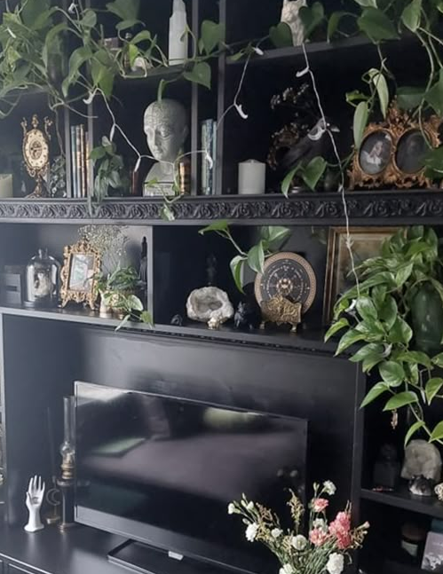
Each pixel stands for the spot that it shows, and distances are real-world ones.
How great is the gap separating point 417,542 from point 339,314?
0.67m

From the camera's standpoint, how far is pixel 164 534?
2111 millimetres

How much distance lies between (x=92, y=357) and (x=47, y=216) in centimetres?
59

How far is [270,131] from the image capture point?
194 centimetres

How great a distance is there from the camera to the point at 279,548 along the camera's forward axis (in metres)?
1.70

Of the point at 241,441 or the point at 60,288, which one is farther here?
the point at 60,288

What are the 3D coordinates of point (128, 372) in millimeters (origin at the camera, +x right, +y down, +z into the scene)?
(-339, 311, 2346)

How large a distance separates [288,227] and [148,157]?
52 centimetres

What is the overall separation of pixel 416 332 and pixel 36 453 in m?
1.59

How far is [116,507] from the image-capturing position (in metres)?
2.23

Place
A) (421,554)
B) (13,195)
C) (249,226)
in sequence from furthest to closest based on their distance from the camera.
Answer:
1. (13,195)
2. (249,226)
3. (421,554)

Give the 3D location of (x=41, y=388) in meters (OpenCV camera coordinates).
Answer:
(-0.68, 0.39, 2.45)

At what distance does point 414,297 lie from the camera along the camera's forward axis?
1495mm

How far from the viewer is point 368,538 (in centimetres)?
168

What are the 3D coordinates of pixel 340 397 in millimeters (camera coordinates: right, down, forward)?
(355, 329, 1912)

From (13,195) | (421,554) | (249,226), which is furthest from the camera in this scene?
(13,195)

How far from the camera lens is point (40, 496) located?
2346 mm

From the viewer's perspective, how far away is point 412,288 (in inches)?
58.6

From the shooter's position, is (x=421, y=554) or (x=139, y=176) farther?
(x=139, y=176)

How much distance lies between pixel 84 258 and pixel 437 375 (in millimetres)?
1241

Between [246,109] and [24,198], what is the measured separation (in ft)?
2.74

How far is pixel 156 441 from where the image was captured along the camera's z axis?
83.7 inches
